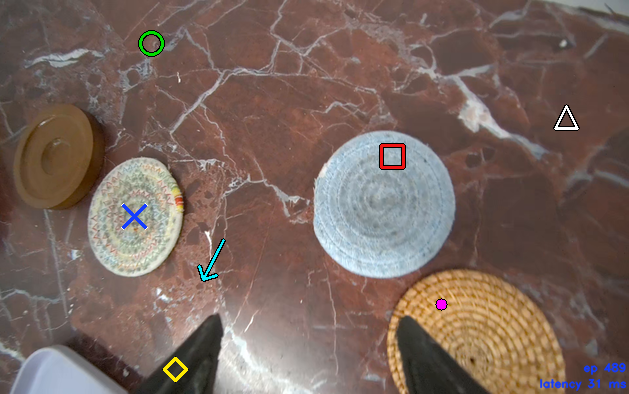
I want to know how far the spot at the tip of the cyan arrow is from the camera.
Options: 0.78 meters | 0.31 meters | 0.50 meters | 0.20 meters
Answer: 0.20 meters
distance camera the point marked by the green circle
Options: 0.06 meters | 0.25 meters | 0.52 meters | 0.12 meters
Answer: 0.25 meters
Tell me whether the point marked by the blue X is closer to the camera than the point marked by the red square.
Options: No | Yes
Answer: No
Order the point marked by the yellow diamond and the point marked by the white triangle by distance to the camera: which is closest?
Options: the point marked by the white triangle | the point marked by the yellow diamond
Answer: the point marked by the yellow diamond
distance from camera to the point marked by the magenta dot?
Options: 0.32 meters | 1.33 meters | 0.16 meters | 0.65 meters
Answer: 0.16 meters
